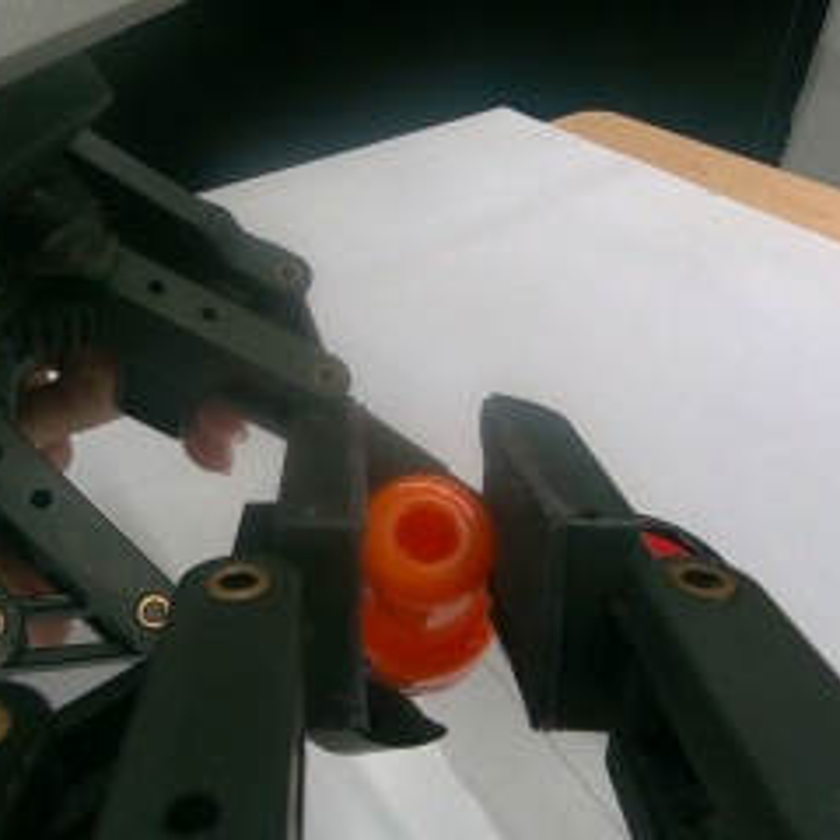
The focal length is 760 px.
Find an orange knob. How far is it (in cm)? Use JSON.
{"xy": [432, 533], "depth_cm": 9.7}
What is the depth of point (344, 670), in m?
0.073
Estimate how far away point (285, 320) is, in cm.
15.0
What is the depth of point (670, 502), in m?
0.264
